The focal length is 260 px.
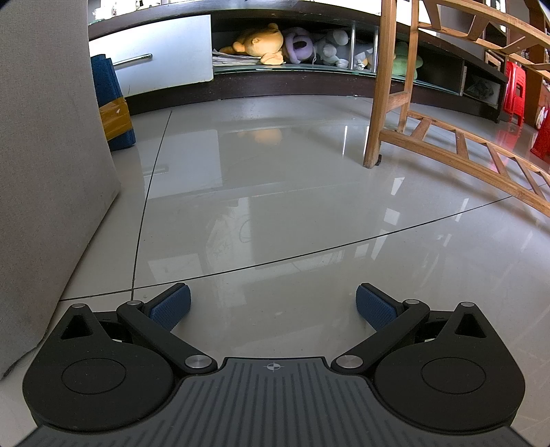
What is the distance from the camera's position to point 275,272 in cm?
19.8

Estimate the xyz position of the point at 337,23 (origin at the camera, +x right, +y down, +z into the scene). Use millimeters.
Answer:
(214, -685, 655)

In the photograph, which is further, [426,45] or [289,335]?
[426,45]

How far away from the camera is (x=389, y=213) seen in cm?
26.0

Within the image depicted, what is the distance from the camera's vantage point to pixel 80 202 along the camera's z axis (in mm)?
195

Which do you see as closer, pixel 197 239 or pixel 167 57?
pixel 197 239

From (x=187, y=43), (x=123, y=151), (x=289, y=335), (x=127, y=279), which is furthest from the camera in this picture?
(x=187, y=43)

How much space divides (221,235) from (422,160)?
35.3cm

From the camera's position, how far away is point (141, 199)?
279 mm

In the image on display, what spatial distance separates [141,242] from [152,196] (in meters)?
0.08

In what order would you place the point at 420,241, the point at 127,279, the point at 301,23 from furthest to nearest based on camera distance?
the point at 301,23
the point at 420,241
the point at 127,279

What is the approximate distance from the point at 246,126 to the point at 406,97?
32.2 centimetres

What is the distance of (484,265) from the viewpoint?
196mm

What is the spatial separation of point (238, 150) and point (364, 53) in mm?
868

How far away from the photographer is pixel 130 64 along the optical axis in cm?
49.9

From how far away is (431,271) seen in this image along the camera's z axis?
19.5 cm

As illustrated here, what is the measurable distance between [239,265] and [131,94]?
2.063ft

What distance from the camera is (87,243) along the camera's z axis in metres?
0.20

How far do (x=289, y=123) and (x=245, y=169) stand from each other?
0.706 feet

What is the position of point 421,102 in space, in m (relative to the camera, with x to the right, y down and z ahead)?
(0.628, -0.524, 0.878)

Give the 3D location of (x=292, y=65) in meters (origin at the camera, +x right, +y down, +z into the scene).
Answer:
(0.060, -0.526, 0.731)

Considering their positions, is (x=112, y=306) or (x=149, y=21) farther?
(x=149, y=21)

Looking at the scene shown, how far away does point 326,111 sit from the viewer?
58.1 centimetres
